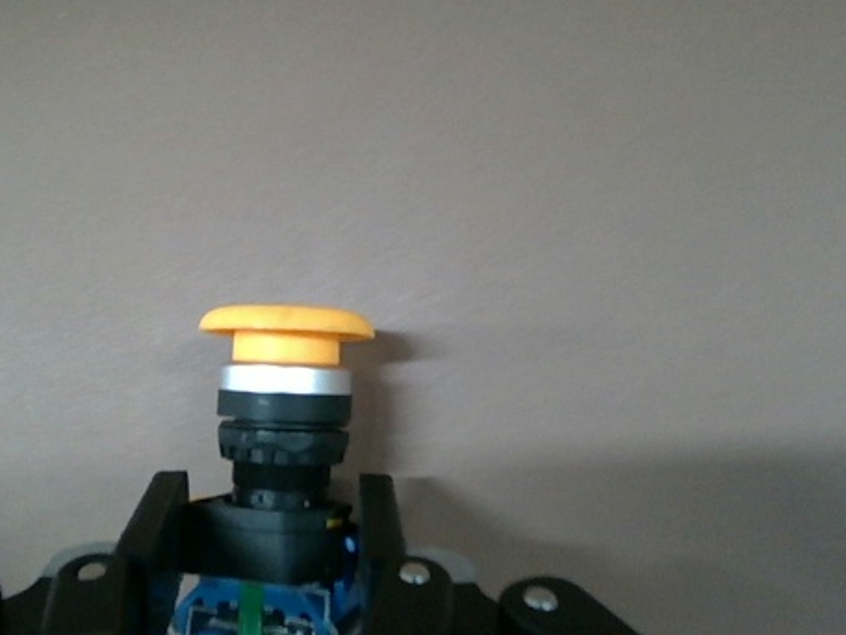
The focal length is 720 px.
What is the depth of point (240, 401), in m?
0.146
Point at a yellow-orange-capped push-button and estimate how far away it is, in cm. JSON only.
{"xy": [271, 335], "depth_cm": 15.0}
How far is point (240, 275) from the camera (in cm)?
19.3
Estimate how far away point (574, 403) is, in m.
0.165
